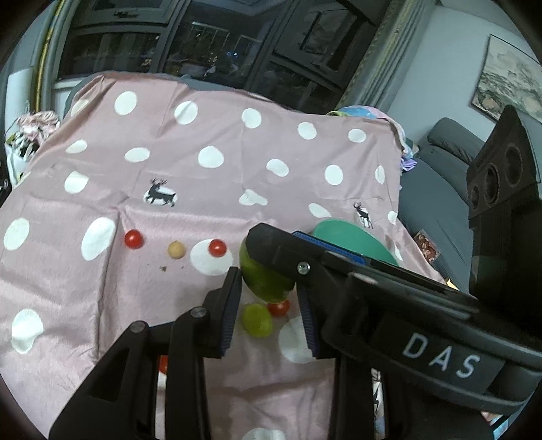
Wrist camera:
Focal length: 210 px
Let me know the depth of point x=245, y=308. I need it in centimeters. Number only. 23.9
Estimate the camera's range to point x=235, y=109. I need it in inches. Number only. 21.5
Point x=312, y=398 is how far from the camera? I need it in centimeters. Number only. 16.1
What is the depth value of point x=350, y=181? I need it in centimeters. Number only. 65.3
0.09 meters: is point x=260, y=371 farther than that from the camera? yes
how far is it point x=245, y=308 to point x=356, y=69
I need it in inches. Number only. 60.0
